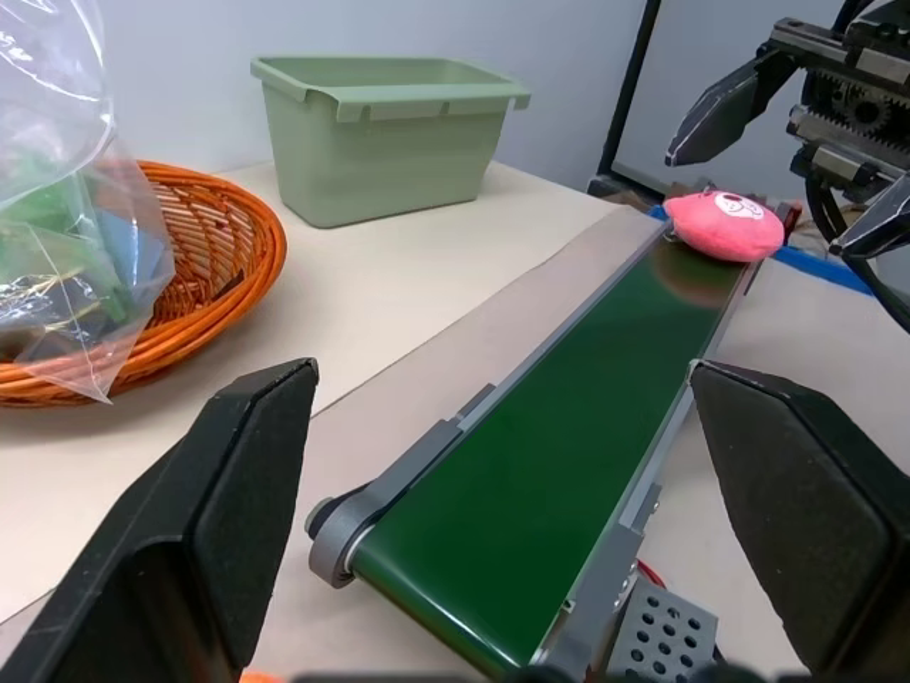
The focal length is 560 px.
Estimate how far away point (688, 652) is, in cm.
23.4
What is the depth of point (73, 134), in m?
0.29
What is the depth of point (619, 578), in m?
0.22
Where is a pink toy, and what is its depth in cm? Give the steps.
Location: (723, 225)
Endpoints: (664, 211), (785, 241)
Span in the image = √((785 - 664)² + (241 - 211)²) = 125 px
Actual span ≈ 10.5 cm
Distance = focal length · actual span / span in the image = 560 · 10.5 / 125 = 47.0 cm
